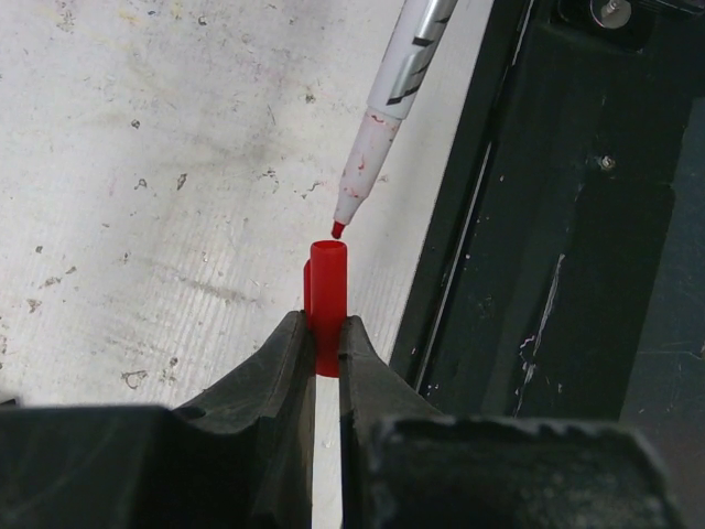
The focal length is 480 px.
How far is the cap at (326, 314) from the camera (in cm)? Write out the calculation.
True span ≈ 4.0 cm
Endpoints: (326, 240), (326, 376)
Apparent span = 376 − 240 = 136 px
Depth = focal length × true span ÷ apparent span = 480 × 4.0 ÷ 136 = 14.1 cm
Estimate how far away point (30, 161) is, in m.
0.28
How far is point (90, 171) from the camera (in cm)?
28.7
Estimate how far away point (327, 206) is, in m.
0.30
